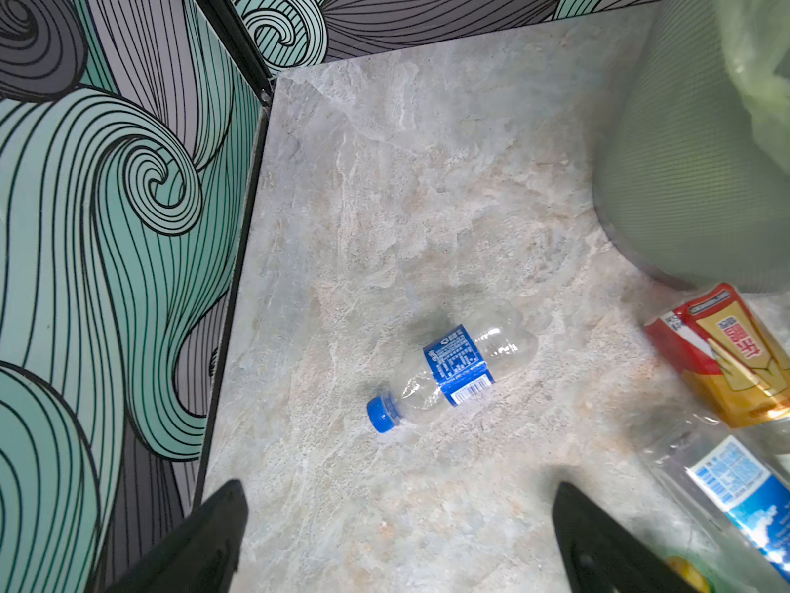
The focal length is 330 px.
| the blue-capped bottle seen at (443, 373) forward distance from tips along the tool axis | 16.2 cm |
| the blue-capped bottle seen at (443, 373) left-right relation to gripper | Right |
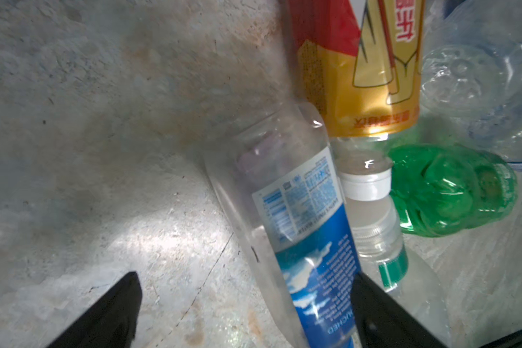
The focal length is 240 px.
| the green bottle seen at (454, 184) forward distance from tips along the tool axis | 6.3 cm |
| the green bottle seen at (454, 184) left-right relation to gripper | Right |
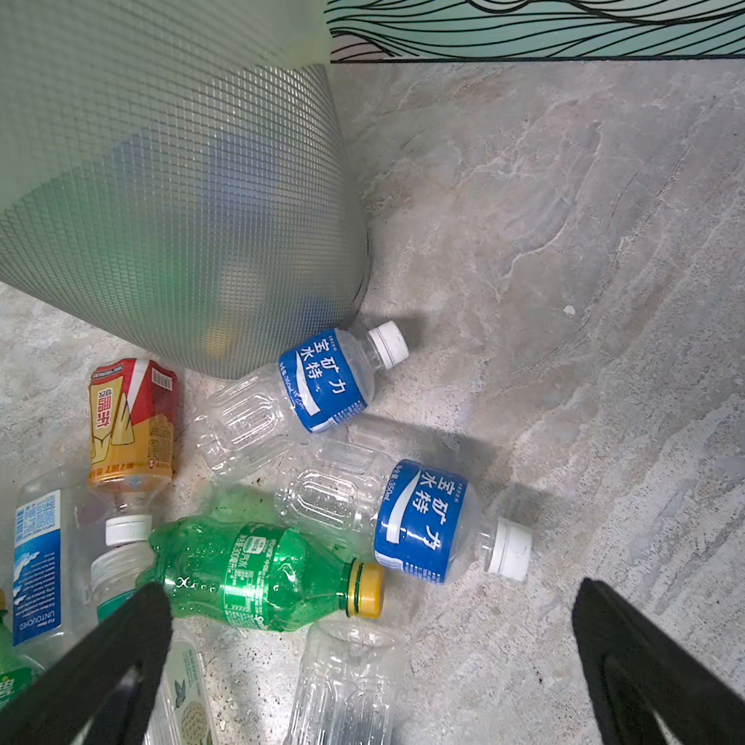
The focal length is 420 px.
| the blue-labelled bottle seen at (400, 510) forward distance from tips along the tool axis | 12.3 cm |
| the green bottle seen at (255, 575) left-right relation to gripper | Left |
